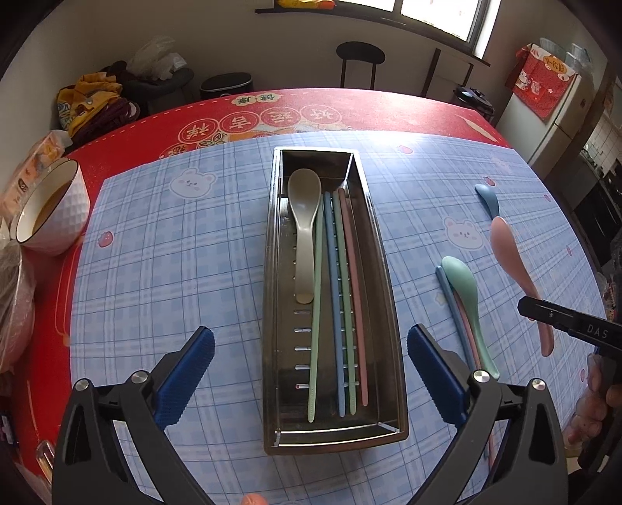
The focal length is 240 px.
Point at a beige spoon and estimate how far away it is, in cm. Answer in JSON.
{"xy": [303, 186], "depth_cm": 25.2}
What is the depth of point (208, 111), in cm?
37.1
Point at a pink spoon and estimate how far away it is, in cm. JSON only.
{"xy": [502, 239], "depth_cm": 17.7}
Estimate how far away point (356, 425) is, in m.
0.156
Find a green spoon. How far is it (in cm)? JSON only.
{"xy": [458, 274], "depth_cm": 21.5}
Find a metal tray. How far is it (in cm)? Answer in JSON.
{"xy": [381, 423], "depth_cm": 15.2}
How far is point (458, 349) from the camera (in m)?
0.190
